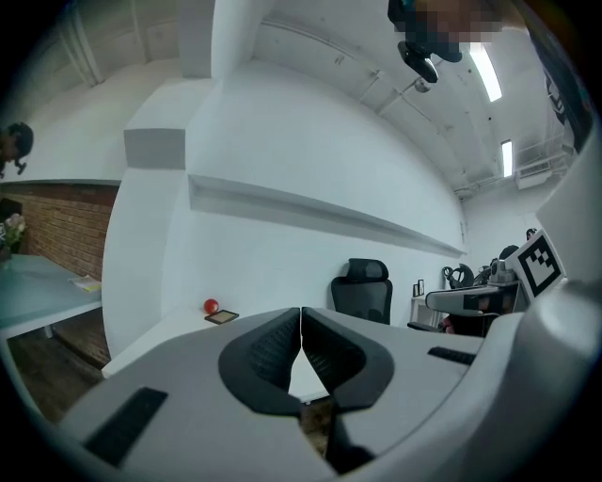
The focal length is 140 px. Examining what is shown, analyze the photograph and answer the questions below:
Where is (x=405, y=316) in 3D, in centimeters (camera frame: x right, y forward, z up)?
(128.9, 140.2, -95.8)

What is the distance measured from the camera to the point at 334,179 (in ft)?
3.262

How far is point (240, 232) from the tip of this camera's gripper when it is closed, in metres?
0.848

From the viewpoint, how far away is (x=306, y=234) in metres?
1.025

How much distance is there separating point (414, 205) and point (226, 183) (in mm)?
1970

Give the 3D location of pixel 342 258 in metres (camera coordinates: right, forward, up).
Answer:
(0.333, 1.121, -0.153)

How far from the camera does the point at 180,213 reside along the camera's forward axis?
2.063 feet

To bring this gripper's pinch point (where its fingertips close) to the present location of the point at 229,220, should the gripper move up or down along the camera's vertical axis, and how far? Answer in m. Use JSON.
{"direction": "up", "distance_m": 0.173}

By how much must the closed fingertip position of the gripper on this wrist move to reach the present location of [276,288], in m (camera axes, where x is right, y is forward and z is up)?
(-0.175, 0.781, -0.266)

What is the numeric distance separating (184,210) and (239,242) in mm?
379

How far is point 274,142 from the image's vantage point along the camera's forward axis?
0.847m

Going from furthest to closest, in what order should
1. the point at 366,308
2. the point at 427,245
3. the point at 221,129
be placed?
the point at 427,245 → the point at 366,308 → the point at 221,129

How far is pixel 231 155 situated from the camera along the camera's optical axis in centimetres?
72.7

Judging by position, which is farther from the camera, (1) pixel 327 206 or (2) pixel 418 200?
(2) pixel 418 200

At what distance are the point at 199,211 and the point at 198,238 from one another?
0.173m

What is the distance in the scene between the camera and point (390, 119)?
171.6 centimetres

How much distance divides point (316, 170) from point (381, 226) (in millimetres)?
894

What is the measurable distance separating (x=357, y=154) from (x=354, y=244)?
84.0 centimetres

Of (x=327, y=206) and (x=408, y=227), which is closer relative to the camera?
(x=327, y=206)

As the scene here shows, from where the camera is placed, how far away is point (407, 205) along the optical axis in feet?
4.554

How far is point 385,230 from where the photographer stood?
138.6cm

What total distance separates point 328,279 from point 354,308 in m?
0.295

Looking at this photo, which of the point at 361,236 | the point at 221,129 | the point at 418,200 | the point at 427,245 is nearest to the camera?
the point at 221,129

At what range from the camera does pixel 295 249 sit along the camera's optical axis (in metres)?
0.980

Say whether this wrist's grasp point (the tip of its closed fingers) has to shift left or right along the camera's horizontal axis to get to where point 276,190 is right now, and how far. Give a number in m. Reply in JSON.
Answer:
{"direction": "left", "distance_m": 0.163}

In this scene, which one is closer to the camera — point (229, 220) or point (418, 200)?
point (229, 220)

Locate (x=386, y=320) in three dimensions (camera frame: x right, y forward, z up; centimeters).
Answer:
(68.0, 95.8, -65.4)
